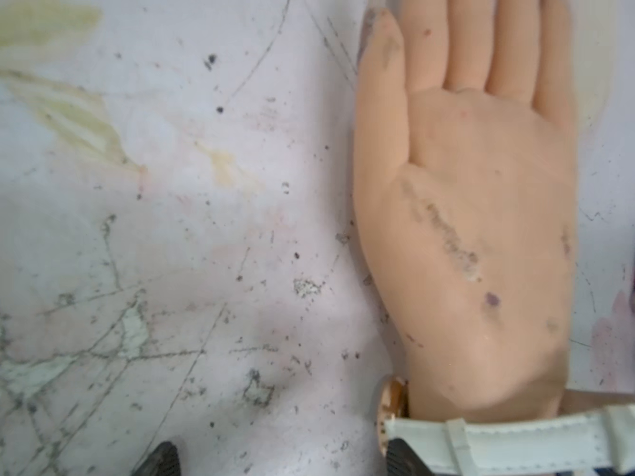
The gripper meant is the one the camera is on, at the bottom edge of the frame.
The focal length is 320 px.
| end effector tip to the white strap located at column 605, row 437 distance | 9.4cm |
